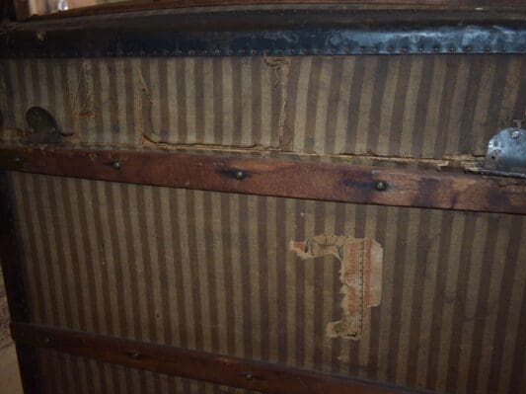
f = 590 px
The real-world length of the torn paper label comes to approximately twelve centimetres.
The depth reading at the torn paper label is sixty-nine centimetres.
